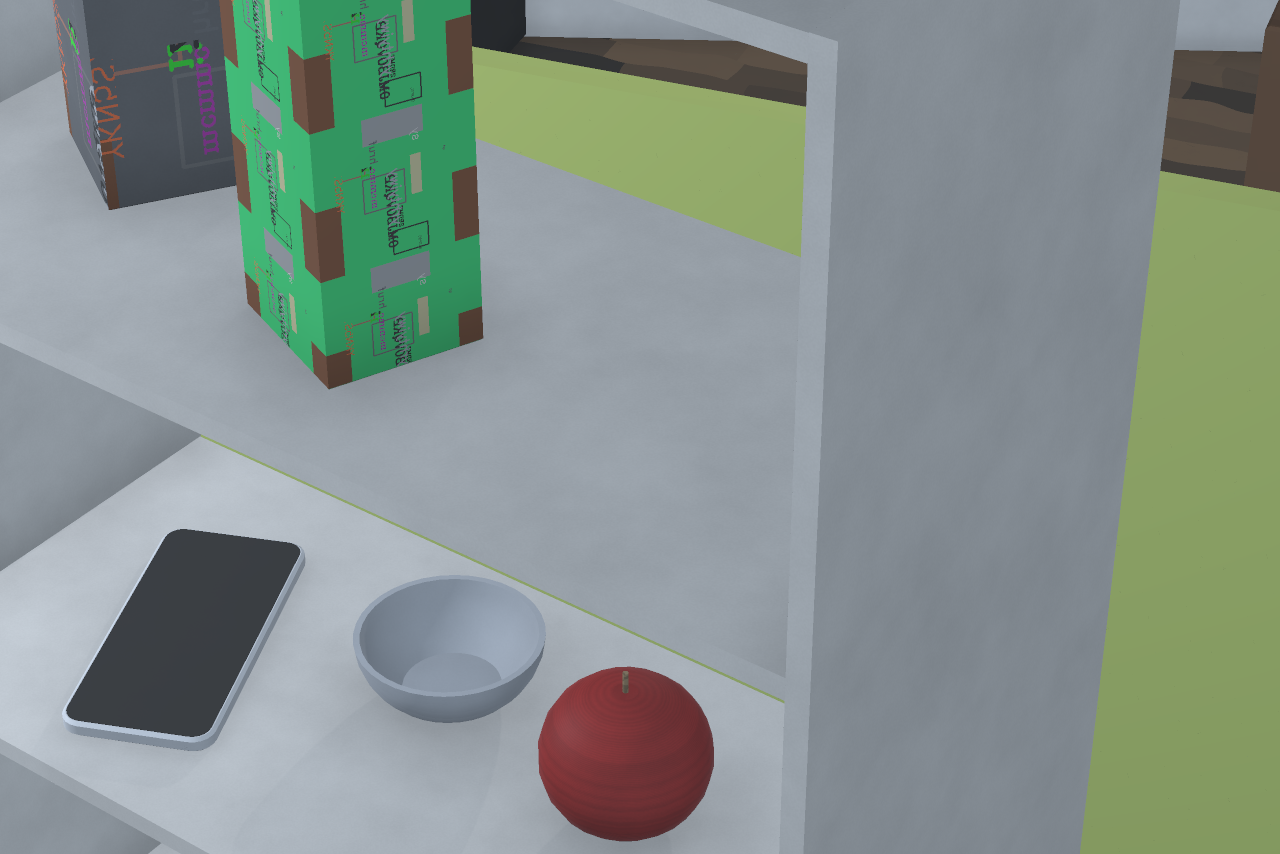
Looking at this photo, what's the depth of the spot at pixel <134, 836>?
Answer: approximately 5.1 feet
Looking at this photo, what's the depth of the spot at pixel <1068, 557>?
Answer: approximately 3.6 feet
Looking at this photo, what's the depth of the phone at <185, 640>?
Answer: approximately 4.4 feet
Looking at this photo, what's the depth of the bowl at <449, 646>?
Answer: approximately 4.4 feet
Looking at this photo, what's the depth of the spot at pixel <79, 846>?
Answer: approximately 5.0 feet
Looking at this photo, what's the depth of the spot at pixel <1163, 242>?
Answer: approximately 5.2 feet
